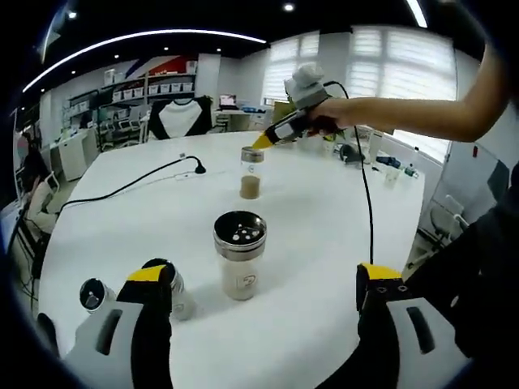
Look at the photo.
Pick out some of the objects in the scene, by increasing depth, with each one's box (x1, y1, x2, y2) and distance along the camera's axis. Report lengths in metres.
1. glass shaker jar: [213, 211, 267, 301], 0.154 m
2. glass shaker jar: [240, 147, 264, 199], 0.387 m
3. white window blind: [262, 32, 320, 104], 2.811 m
4. laptop: [219, 94, 239, 110], 2.922 m
5. white storage bin: [133, 87, 144, 97], 2.958 m
6. white storage bin: [170, 83, 182, 92], 3.498 m
7. white storage bin: [182, 83, 193, 92], 3.671 m

